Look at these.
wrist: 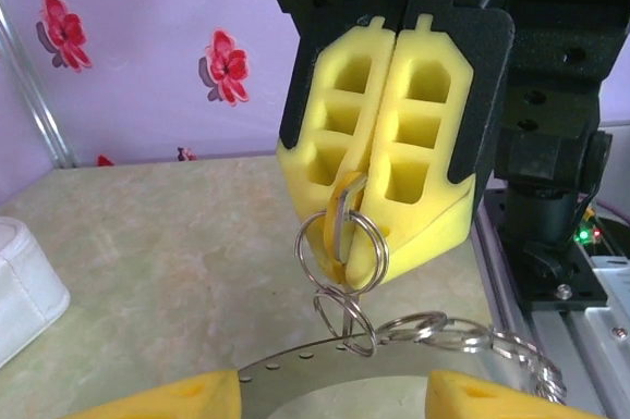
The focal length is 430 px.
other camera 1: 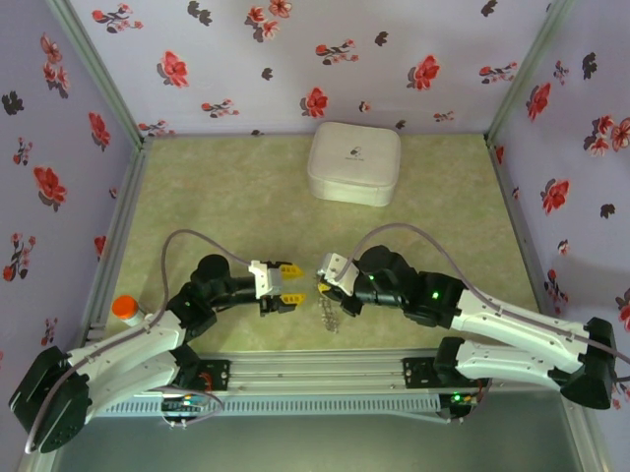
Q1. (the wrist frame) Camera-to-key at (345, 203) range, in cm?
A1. It's roughly 10cm from the lens.

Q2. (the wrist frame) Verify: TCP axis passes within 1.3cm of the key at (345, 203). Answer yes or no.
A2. no

